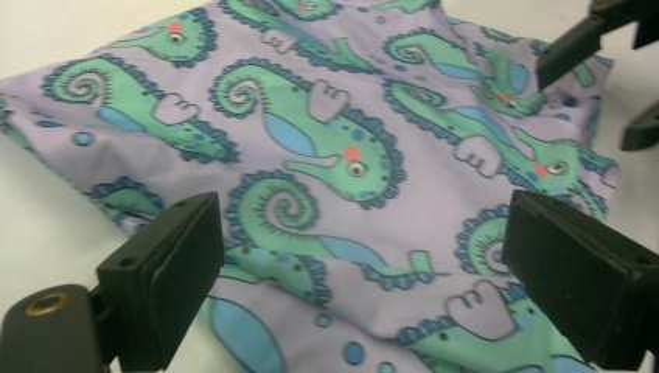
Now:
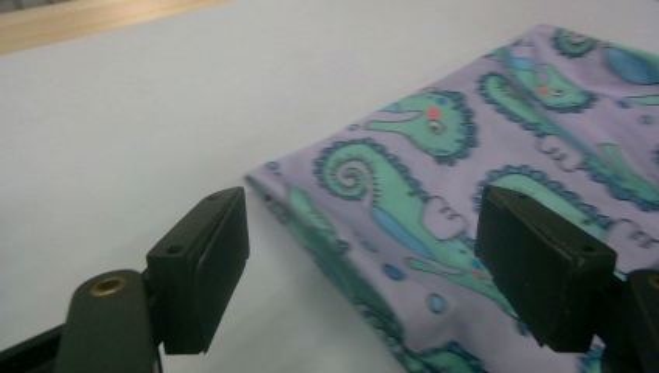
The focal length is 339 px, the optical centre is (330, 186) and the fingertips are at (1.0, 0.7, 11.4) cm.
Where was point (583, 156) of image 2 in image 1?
[297, 39]
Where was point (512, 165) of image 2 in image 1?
[243, 59]
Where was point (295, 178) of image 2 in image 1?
[18, 92]
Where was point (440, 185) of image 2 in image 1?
[177, 84]
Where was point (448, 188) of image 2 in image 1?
[184, 86]
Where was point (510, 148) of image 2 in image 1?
[242, 46]
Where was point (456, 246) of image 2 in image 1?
[182, 127]
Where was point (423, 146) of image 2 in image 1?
[163, 55]
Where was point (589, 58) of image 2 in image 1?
out of view
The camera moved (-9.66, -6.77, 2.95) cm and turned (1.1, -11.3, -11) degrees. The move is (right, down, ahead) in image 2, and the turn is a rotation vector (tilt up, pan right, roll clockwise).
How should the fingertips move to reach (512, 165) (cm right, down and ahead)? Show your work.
Match in image 1: (243, 59)
Lens distortion: small
Corrected for the turn = (243, 59) rotated by (-1.1, 11.3, 11) degrees = (336, 62)
Shift in x = 336 − 512 = -176 px
Pixels from centre = 336 − 330 = 6 px
Depth = (focal length × move right − pixels from centre × move ahead) ÷ shift = (339 × (-9.66) − 6 × 2.95) ÷ (-176) = (-3274.74 − 17.7) ÷ (-176) = -3292.44 ÷ (-176) = 18.7 cm
Right of the camera = (x − centre x) × depth ÷ focal length = (512 − 330) × 18.7 ÷ 339 = 10.0 cm
Down from the camera = (y − centre y) × depth ÷ focal length = (165 − 186) × 18.7 ÷ 339 = -1.2 cm
Offset = (right, down, depth) − fingertips = (10.0, -1.2, 18.7) − (1.0, 0.7, 11.4) = (9.0, -1.9, 7.3) cm
Would closing now pinch that exact spot? no
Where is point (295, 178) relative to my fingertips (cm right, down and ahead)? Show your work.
Match in image 1: (18, 92)
Lens distortion: small
Corrected for the turn = (18, 92) rotated by (-1.1, 11.3, 11) degrees = (143, 67)
Shift in x = 143 − 295 = -152 px
Pixels from centre = 143 − 330 = -187 px
Depth = (focal length × move right − pixels from centre × move ahead) ÷ shift = (339 × (-9.66) − (-187) × 2.95) ÷ (-152) = (-3274.74 − (-551.65)) ÷ (-152) = -2723.09 ÷ (-152) = 17.9 cm
Right of the camera = (x − centre x) × depth ÷ focal length = (295 − 330) × 17.9 ÷ 339 = -1.8 cm
Down from the camera = (y − centre y) × depth ÷ focal length = (178 − 186) × 17.9 ÷ 339 = -0.4 cm
Offset = (right, down, depth) − fingertips = (-1.8, -0.4, 17.9) − (1.0, 0.7, 11.4) = (-2.8, -1.1, 6.5) cm
Would closing now pinch that exact spot? no
